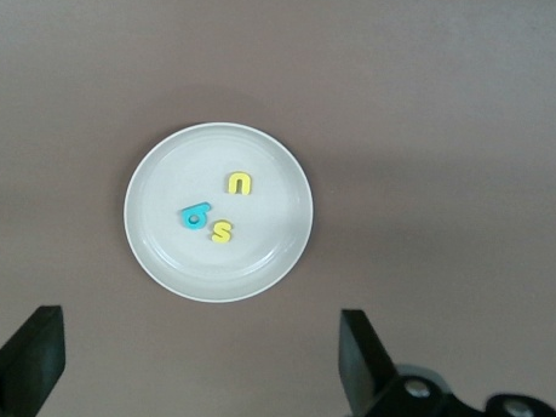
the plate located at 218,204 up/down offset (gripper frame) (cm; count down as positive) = 4
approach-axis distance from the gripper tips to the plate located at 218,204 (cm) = 34
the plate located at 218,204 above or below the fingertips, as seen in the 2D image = above
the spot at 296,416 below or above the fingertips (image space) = below
